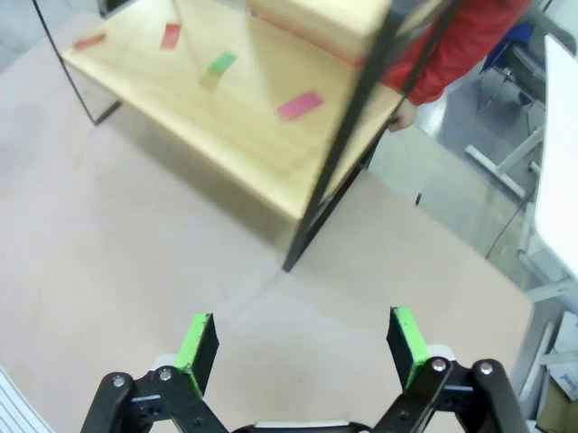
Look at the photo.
> In this picture, how far from the camera is the spot at pixel (x=107, y=37) in m? A rough figure will do. Just the number.
0.33
> What's the distance from my viewpoint to the spot at pixel (x=328, y=317) in m? A rough figure will do. Just the number.
0.41
> Check: the spot at pixel (x=330, y=69) nearer than 0.6 metres to camera?
yes
> What's the extra depth of the spot at pixel (x=498, y=86) beyond the spot at pixel (x=543, y=403) in m? A rough figure will do. Just the number.
0.89
> Roughly how far is the spot at pixel (x=328, y=317) from the spot at pixel (x=179, y=188) in the actual scene in m? A rough figure will do. Just the number.
0.27
> What's the distance from my viewpoint to the spot at pixel (x=264, y=271) in m? A rough figure will do. Just the number.
0.42
> What's the 3D distance the spot at pixel (x=264, y=271) to the spot at pixel (x=498, y=86) in m? A rough figure will do. Just the number.
2.58
> how far away is the spot at pixel (x=179, y=188) from the camera in this shot
In m, please. A rough figure will do. Just the number.
0.45
